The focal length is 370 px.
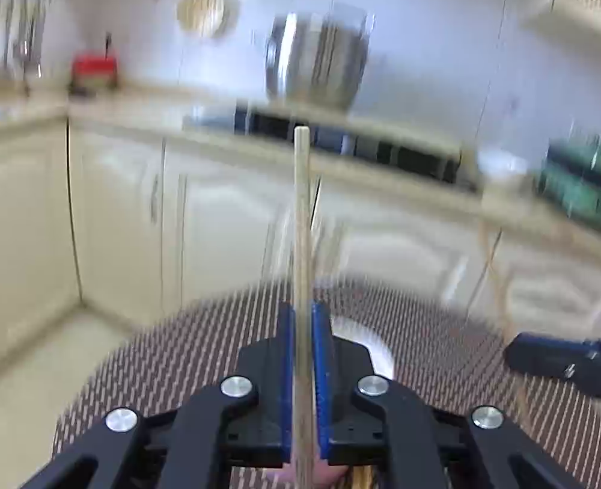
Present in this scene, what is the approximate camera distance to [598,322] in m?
0.686

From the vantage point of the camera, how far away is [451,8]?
3.195 feet

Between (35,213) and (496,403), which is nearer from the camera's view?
(496,403)

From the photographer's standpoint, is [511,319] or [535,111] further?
[535,111]

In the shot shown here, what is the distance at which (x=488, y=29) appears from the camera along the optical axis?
964 millimetres

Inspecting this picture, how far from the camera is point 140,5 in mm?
1266

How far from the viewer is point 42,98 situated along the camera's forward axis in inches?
41.12

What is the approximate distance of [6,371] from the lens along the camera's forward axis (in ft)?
2.913

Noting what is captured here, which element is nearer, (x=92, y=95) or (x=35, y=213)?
(x=35, y=213)

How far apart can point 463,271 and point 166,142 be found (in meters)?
0.753

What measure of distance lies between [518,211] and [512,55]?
637 millimetres

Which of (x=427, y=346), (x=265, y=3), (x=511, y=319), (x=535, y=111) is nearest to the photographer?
(x=427, y=346)

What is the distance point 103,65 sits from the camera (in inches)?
50.65

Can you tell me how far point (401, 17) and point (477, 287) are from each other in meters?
0.901

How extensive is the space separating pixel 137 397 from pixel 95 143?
2.876 ft

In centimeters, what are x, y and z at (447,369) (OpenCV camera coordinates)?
(16.7, 14.4, 38.4)

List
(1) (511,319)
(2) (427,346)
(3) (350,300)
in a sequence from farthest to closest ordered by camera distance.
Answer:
(1) (511,319)
(3) (350,300)
(2) (427,346)

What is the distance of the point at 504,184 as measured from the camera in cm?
81.1

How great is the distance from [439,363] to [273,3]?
4.217 ft

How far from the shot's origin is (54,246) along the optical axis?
1030 millimetres

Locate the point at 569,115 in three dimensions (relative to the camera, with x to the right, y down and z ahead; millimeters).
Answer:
(940, -430, 983)

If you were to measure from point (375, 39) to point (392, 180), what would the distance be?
0.666m

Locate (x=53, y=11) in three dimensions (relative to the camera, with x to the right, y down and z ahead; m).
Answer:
(-1.074, -0.983, 1.091)
